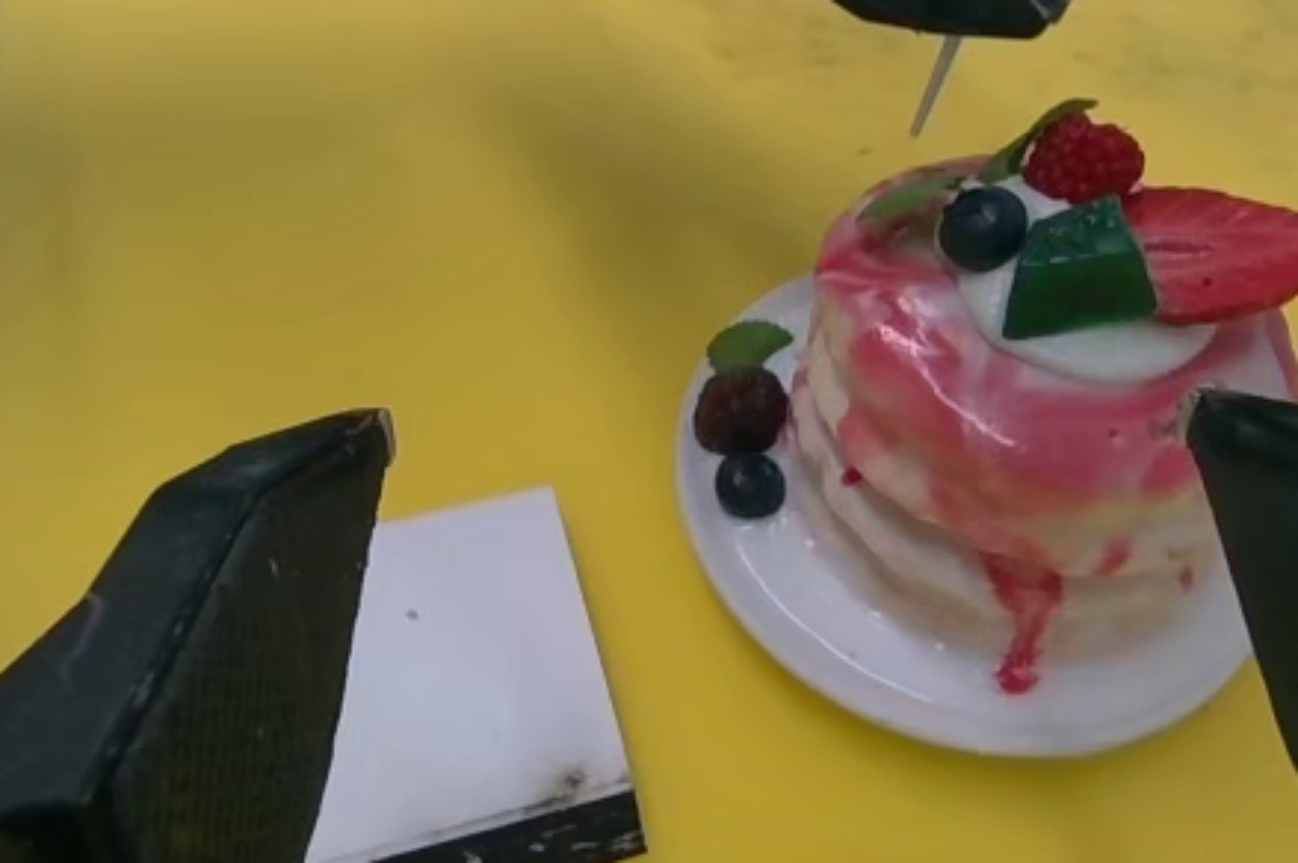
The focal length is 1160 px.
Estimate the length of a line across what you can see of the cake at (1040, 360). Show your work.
Actual size ≈ 9.0 cm
Edges: (914, 622), (1140, 153)
Size in pixels = √((1140 − 914)² + (622 − 153)²) = 521 px
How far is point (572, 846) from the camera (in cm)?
19.0
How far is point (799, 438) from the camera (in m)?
0.220
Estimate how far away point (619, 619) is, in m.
0.223
